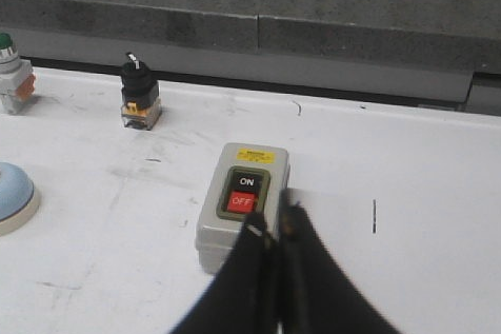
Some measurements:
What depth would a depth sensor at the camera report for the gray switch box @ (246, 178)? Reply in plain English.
The scene depth at the gray switch box @ (246, 178) is 15.5 inches.
